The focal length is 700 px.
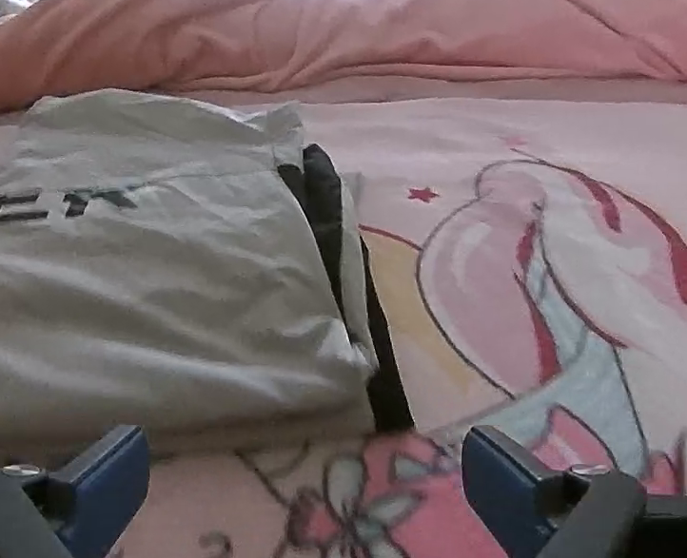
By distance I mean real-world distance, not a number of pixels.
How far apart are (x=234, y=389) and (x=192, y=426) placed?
0.088ft

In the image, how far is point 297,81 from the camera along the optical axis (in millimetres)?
906

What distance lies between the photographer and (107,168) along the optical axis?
0.495 metres

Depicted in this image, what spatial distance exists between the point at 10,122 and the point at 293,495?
27.30 inches

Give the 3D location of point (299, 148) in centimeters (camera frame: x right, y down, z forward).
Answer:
(-3.2, -9.5, 51.2)

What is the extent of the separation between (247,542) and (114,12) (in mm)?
772

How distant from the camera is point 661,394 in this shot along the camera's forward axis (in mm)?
377

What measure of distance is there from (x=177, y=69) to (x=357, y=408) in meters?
0.687

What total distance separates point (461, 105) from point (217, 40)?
0.345 m

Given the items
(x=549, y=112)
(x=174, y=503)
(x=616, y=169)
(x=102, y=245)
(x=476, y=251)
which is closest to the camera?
(x=174, y=503)

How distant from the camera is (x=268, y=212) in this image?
17.35 inches

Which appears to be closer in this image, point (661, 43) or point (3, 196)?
point (3, 196)

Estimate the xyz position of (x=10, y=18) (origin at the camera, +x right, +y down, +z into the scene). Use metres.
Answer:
(-0.440, -0.349, 0.830)

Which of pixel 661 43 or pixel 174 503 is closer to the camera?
pixel 174 503

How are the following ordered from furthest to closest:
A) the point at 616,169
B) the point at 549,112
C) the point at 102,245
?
the point at 549,112, the point at 616,169, the point at 102,245

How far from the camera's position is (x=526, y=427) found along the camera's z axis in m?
0.358

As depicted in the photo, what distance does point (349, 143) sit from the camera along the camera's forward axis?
2.208 ft

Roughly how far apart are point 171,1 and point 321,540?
793 mm

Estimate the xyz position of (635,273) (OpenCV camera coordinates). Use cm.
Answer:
(21.2, -0.4, 48.6)

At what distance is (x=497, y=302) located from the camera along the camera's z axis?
17.89 inches

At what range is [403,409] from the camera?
0.353 m

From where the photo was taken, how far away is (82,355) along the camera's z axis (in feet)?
1.092

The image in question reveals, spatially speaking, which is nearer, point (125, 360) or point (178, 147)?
point (125, 360)
